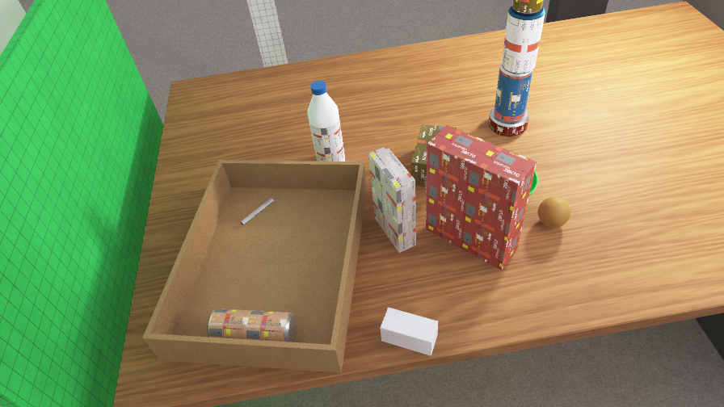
In this image, the depth of the box located at (477,195) is roughly 82.2 centimetres.
In this image, the depth of the can located at (251,325) is roughly 81.1 centimetres.
In this image, the depth of the bottle located at (325,125) is roughly 102.5 centimetres.
In this image, the depth of the block located at (409,331) is roughly 79.1 centimetres.
In this image, the depth of point (365,115) is roughly 123.6 centimetres.
